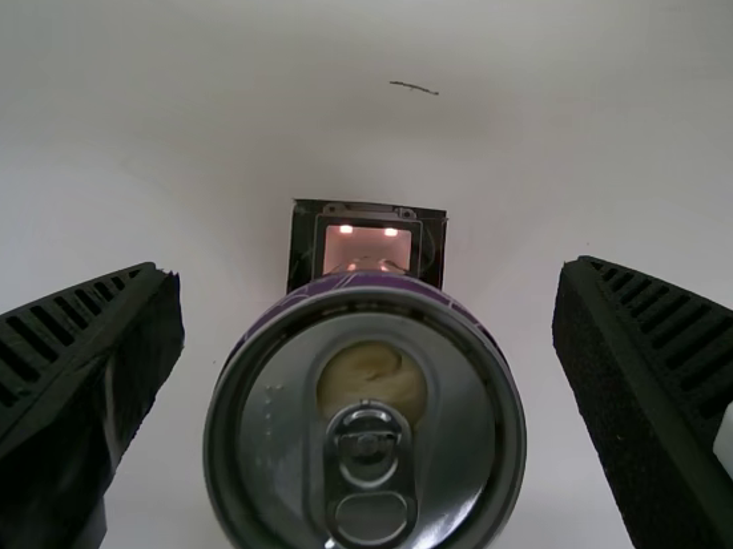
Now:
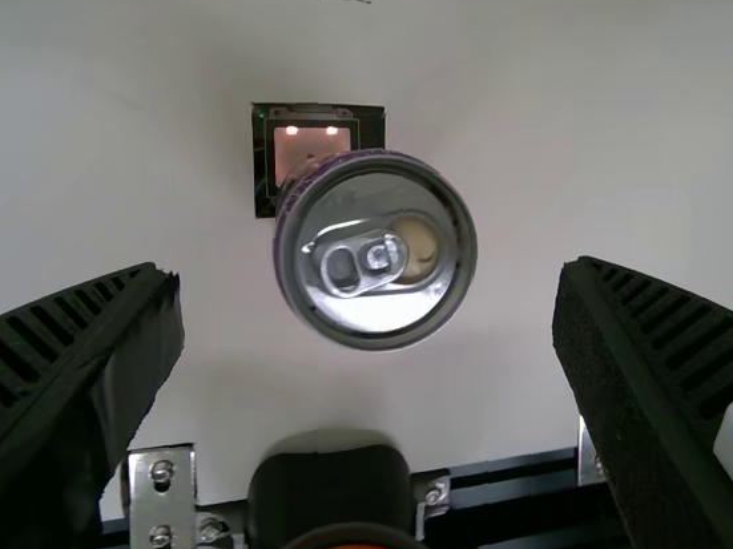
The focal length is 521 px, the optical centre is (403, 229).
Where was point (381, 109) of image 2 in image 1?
[442, 214]
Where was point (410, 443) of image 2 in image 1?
out of view
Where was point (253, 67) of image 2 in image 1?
[307, 159]
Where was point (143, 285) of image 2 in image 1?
on the gripper
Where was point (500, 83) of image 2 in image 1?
[592, 182]
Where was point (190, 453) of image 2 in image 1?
out of view
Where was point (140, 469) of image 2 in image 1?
out of view
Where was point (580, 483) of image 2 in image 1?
out of view
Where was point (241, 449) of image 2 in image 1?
out of view
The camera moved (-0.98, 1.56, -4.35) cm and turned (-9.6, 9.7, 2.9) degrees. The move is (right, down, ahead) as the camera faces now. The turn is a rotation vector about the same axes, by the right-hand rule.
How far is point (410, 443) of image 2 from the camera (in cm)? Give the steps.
Match in image 1: out of view, so can't triangulate
Depth ≈ 31.9 cm
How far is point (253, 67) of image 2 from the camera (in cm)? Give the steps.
Match in image 1: (307, 159)
Lens distortion: small
With the camera's turn undone = (307, 159) rotated by (9.6, -9.7, -2.9) degrees = (200, 69)
Disparity in x = 200 - 253 = -53 px
Pixels from centre = 200 - 403 = -203 px
Depth = (focal length * move right - pixels from centre * move ahead) / disparity = (521 * (-0.98) - (-203) * (-4.35)) / (-53) = (-510.58 - 883.05) / (-53) = -1393.63 / (-53) = 26.3 cm
